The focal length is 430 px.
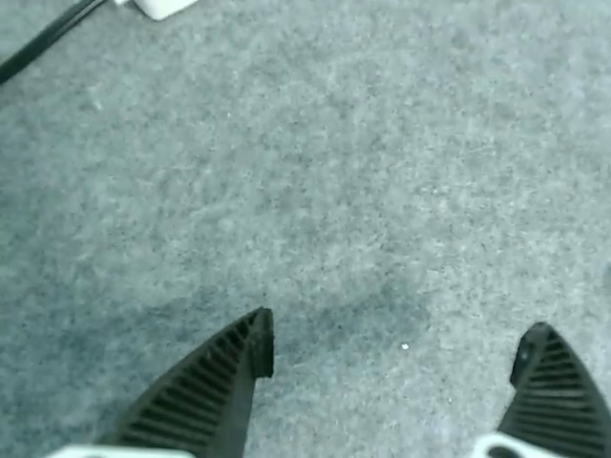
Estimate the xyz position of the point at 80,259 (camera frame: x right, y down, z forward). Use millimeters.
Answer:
(-76, 10, 140)

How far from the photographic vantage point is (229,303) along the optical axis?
0.466ft

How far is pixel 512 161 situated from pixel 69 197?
0.16m

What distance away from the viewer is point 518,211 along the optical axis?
0.16m

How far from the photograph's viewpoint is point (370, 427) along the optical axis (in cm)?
14.0

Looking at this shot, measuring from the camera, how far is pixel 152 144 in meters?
0.15

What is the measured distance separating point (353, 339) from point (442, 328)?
0.03 m

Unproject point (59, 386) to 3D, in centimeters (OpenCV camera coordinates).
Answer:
(-7.9, 4.8, 13.3)

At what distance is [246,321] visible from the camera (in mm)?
113

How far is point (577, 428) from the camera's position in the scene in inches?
3.10

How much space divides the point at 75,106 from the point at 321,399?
130mm

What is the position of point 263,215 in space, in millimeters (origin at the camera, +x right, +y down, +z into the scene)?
(-18, -5, 148)

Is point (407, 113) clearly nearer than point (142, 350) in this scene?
No

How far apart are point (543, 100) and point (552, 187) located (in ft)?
0.12

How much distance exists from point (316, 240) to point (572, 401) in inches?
3.39

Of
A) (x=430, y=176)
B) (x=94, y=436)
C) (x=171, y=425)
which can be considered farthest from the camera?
(x=430, y=176)

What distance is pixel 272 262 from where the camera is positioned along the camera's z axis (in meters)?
0.15

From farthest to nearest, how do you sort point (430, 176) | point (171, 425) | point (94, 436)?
point (430, 176), point (94, 436), point (171, 425)

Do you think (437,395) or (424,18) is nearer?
(437,395)

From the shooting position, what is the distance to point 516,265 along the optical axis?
0.15 meters

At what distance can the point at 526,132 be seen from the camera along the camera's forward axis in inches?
6.43

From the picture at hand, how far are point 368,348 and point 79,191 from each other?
0.361ft

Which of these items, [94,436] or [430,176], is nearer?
[94,436]
